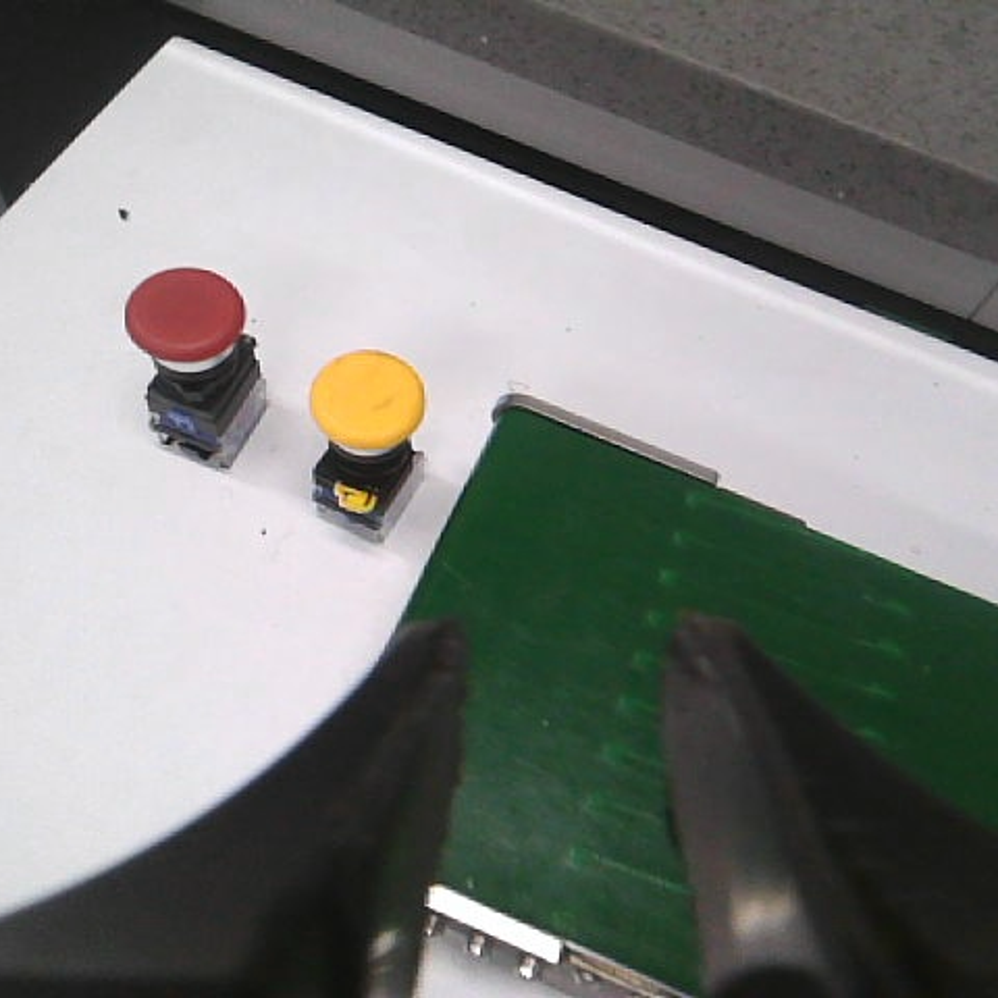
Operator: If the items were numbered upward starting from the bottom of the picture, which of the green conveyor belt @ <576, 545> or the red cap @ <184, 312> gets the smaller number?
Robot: the green conveyor belt
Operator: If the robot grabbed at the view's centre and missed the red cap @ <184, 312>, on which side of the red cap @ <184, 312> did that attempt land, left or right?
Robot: right
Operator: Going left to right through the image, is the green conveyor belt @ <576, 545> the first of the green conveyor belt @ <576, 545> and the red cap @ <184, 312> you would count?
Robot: no
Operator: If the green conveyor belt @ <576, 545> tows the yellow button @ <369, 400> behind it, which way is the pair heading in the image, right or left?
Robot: right
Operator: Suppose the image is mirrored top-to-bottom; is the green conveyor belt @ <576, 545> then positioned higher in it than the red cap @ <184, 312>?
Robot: yes
